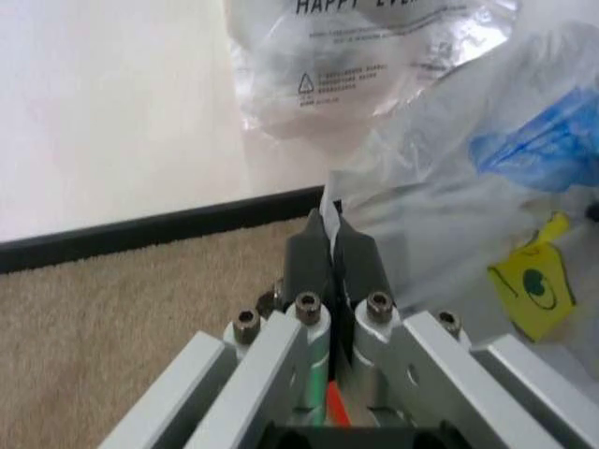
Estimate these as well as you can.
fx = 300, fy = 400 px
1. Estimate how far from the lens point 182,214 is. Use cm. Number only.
49.3
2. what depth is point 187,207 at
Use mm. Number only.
484
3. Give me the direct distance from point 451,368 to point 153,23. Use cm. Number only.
37.9
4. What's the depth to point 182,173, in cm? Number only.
44.4
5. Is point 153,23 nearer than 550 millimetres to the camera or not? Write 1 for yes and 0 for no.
1
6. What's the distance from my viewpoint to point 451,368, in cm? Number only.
6.5
